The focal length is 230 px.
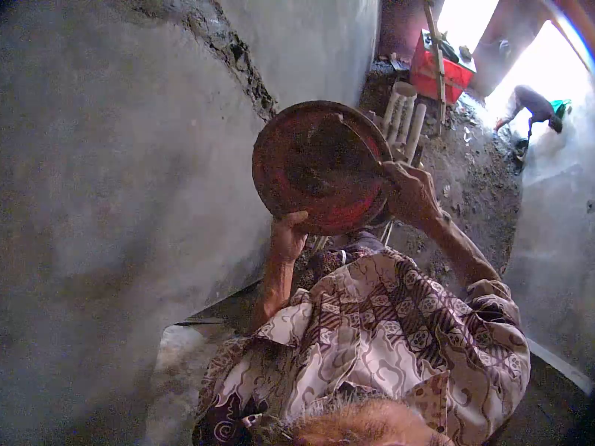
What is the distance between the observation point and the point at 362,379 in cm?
17.4

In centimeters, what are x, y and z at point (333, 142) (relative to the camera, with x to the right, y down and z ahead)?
(7.8, -17.1, 46.6)

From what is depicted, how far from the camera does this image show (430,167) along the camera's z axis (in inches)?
99.26

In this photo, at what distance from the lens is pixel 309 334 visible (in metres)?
0.27

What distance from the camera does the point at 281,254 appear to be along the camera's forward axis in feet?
1.51

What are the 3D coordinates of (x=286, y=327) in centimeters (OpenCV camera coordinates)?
(-1.4, 14.7, 30.2)

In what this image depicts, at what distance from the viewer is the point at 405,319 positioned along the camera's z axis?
0.25 m

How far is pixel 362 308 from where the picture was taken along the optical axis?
30.1 cm

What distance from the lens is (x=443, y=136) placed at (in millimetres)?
2506

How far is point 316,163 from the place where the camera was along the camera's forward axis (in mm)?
464

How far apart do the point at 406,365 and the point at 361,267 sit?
25.3cm

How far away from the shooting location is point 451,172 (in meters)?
2.45

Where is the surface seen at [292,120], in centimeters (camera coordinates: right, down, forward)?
(-0.7, -22.4, 46.7)
